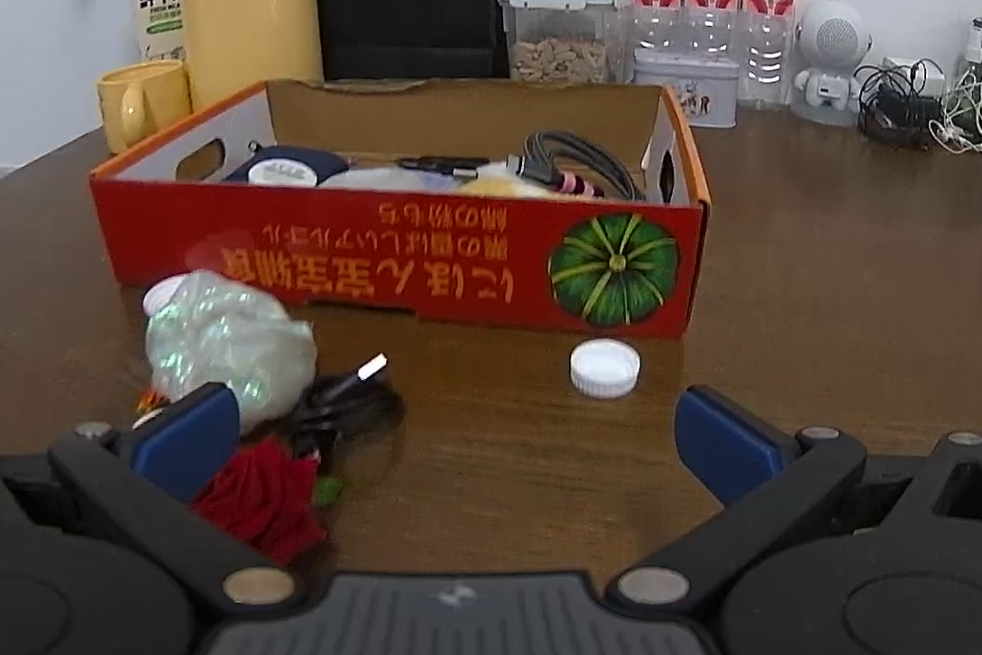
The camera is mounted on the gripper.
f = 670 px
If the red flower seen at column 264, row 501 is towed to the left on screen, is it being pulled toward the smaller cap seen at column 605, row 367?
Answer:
No.
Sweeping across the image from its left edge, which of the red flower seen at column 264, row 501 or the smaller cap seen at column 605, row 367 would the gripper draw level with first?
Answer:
The red flower.
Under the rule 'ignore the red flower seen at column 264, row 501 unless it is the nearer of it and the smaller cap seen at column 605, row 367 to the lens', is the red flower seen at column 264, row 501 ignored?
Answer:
No.
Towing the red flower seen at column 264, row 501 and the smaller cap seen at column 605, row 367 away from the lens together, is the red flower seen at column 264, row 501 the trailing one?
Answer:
Yes.
